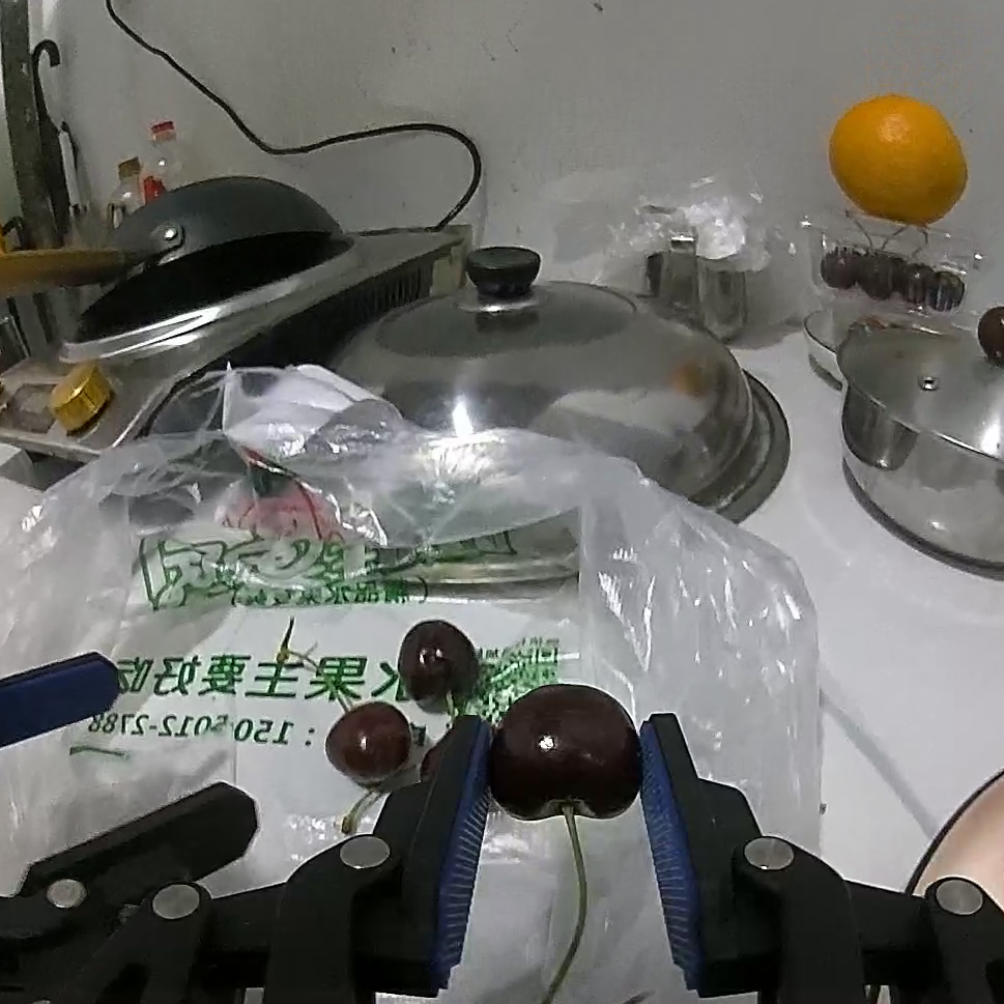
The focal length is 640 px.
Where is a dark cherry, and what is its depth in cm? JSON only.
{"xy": [563, 749], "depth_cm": 11.1}
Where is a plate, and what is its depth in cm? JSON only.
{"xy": [966, 843], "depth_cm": 13.4}
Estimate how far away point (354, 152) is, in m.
0.576
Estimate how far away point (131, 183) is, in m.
0.606
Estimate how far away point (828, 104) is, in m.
0.395
